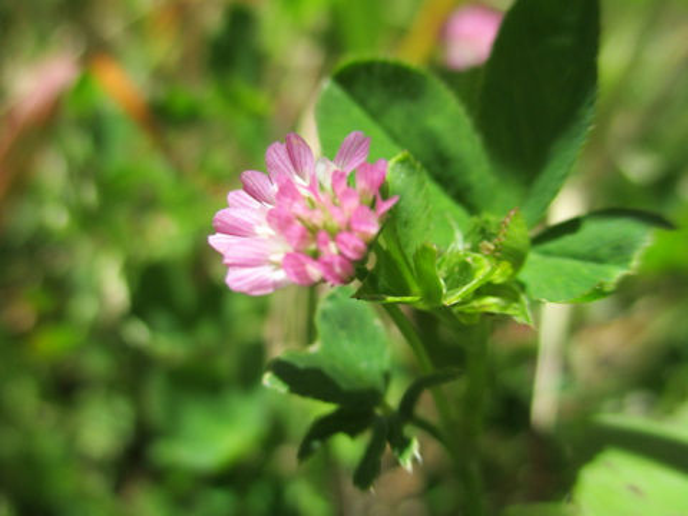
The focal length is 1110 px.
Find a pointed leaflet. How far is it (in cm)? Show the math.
Location: (412, 128)
Endpoints: (333, 76), (513, 199)
Size in pixels = √((513 − 333)² + (199 − 76)²) = 218 px
Actual size ≈ 1.6 cm
Depth = focal length × actual size / size in pixels = 1110 × 1.6 / 218 = 8.1 cm
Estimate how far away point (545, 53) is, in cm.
7.8
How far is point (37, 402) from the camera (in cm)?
12.1
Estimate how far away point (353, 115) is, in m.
0.08
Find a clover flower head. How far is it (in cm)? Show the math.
Location: (301, 217)
Endpoints: (227, 265), (386, 162)
Size in pixels = √((386 − 227)² + (265 − 162)²) = 189 px
Actual size ≈ 1.2 cm
Depth = focal length × actual size / size in pixels = 1110 × 1.2 / 189 = 7.0 cm
